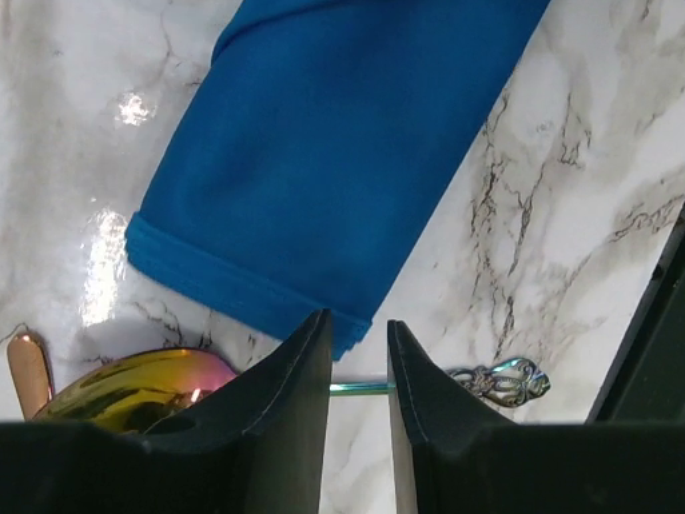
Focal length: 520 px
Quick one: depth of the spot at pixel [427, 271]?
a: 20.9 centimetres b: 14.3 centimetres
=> a
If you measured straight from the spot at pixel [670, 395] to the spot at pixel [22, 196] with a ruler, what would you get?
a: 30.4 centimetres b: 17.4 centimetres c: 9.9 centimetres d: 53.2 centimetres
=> a
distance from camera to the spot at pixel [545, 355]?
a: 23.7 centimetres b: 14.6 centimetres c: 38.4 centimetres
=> a
